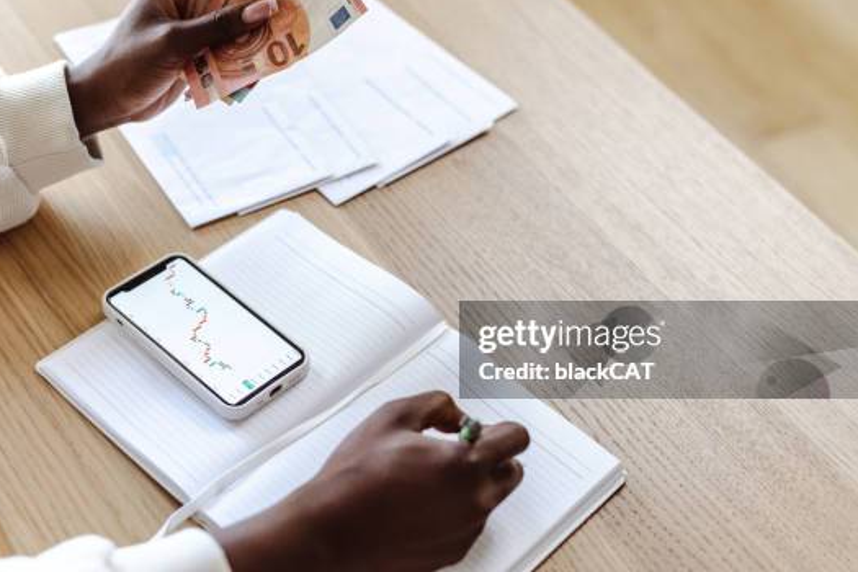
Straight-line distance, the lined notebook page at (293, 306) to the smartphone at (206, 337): 2.5 inches.
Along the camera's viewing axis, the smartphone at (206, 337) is 42.4 inches out.
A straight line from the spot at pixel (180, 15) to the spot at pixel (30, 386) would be 10.8 inches long.
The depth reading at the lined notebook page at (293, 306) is 43.8 inches.
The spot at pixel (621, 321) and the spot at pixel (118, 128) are 14.2 inches apart.
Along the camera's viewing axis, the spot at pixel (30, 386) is 42.5 inches out.
